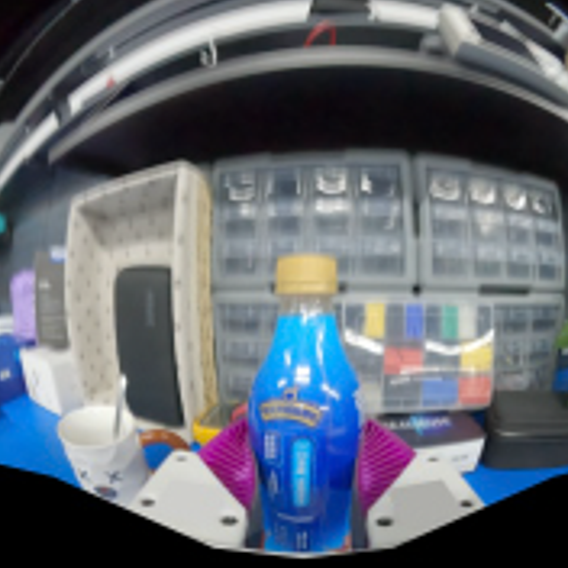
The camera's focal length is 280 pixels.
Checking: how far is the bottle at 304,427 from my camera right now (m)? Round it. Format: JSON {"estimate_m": 0.09}
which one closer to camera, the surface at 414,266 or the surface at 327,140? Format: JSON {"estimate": "surface at 414,266"}
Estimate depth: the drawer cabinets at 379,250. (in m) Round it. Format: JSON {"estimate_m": 0.35}
